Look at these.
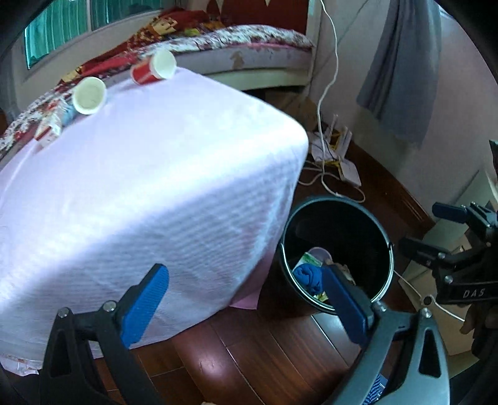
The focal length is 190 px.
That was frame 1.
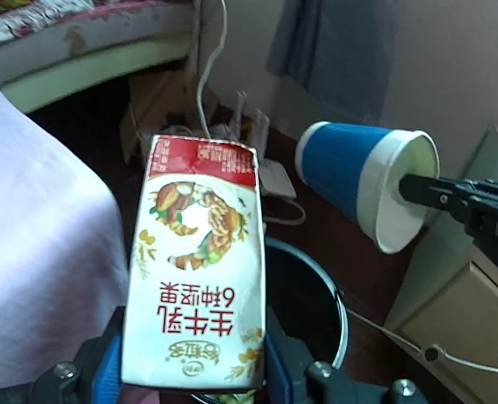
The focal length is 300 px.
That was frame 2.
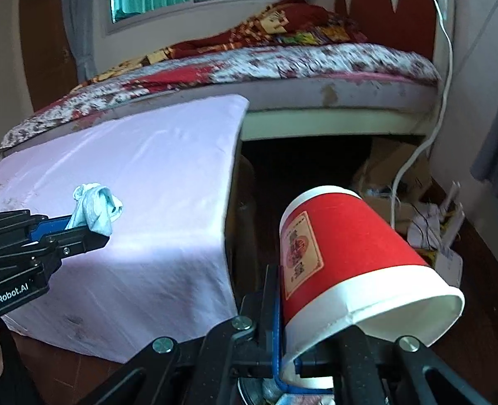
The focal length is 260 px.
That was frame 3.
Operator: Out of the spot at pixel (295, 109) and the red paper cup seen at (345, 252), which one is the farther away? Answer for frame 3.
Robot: the spot at pixel (295, 109)
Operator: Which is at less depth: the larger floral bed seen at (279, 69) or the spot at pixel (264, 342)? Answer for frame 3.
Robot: the spot at pixel (264, 342)
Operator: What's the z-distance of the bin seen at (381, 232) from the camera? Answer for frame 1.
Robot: 12.6in
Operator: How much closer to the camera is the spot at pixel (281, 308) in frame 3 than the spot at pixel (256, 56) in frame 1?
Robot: 19.3in
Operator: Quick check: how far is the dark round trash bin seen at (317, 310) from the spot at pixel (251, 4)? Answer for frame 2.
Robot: 33.8in
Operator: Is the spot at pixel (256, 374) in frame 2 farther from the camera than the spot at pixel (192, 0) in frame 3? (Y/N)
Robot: N
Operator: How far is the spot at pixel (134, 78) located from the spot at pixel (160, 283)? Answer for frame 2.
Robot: 37.8in
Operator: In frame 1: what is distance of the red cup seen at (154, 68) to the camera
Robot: 10.0in
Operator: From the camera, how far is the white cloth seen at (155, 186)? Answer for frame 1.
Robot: 4.7in
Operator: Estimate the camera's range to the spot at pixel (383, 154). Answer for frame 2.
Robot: 5.6in
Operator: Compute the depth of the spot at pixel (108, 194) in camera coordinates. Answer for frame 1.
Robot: 4.6in
